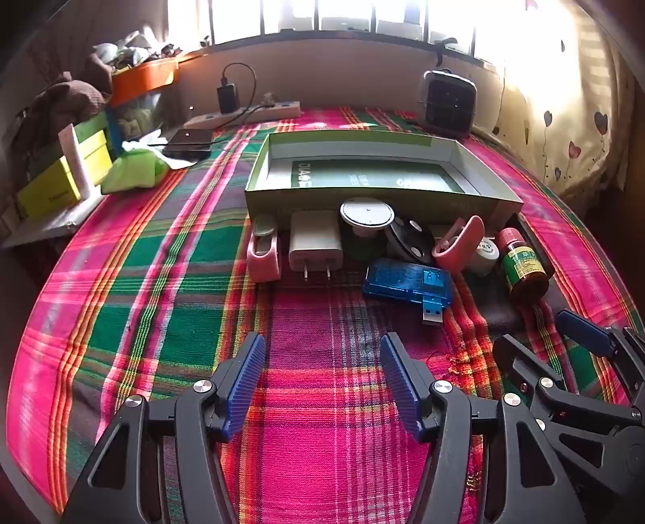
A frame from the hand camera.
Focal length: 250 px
[INFO] straight-line distance the open green box at (309, 200) to the white charger plug at (315, 246) (cm): 4
[INFO] straight-line distance pixel (295, 219) to pixel (335, 139) (cm): 16
[INFO] straight-line distance the blue USB meter at (407, 282) to pixel (427, 144) (cm): 23
[INFO] straight-line distance pixel (223, 447) to pixel (160, 121) (cm): 71
[INFO] straight-line distance pixel (319, 197) to pixel (184, 146) (cm): 27
[INFO] lens-to-white charger plug at (315, 246) distance (cm): 15
[INFO] the blue USB meter at (407, 282) observed depth (cm): 14
